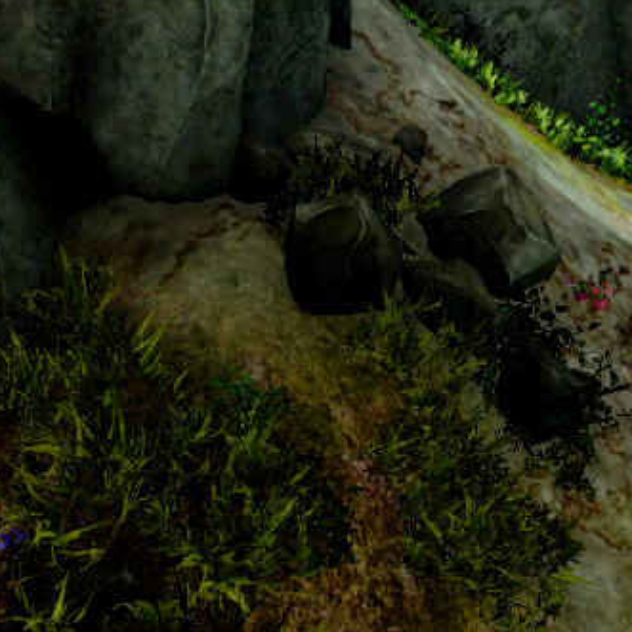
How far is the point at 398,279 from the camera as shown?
455 centimetres

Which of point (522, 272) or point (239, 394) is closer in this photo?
point (239, 394)

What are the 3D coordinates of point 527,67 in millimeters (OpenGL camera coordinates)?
(3445, 4028, -9652)

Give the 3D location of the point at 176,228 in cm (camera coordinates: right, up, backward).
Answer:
(-97, 62, -431)

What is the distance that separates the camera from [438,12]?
9.00 m

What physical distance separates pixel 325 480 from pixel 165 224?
2159mm

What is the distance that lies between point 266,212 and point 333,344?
3.59 ft

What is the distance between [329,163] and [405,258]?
1.22 m

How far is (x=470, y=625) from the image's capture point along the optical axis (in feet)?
10.1

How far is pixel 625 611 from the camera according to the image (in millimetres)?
3417

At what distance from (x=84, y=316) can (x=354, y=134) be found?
10.3 feet

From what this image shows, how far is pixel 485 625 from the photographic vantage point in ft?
10.2

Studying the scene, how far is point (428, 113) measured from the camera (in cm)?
635

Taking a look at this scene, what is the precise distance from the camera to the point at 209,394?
349 cm

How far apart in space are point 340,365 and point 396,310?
59 centimetres

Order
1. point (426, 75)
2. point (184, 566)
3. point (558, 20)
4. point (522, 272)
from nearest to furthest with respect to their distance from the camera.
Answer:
1. point (184, 566)
2. point (522, 272)
3. point (426, 75)
4. point (558, 20)

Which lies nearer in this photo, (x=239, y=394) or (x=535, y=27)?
(x=239, y=394)

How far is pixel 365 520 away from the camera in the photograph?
326 centimetres

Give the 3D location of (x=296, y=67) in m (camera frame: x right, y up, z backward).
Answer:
(-0.15, 2.03, -4.95)

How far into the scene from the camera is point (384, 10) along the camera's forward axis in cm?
730

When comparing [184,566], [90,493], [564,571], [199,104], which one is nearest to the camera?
[184,566]

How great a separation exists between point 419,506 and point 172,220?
8.38 feet

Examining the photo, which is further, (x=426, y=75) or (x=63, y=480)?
(x=426, y=75)
